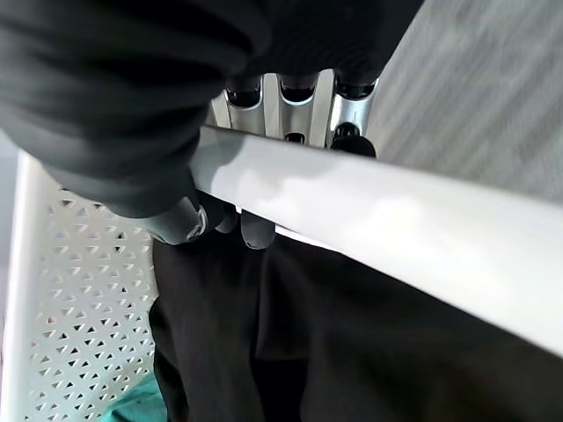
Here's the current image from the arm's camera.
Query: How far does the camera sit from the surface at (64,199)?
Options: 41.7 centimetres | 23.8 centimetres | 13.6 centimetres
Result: 13.6 centimetres
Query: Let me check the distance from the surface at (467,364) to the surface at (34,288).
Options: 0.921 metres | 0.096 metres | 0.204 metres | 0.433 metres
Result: 0.204 metres
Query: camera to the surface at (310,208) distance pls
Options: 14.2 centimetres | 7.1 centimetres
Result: 7.1 centimetres
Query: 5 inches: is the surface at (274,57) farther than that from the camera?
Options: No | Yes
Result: No
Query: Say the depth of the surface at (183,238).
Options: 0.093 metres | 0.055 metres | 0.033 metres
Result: 0.093 metres
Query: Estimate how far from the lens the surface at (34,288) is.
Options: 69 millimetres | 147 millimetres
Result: 147 millimetres
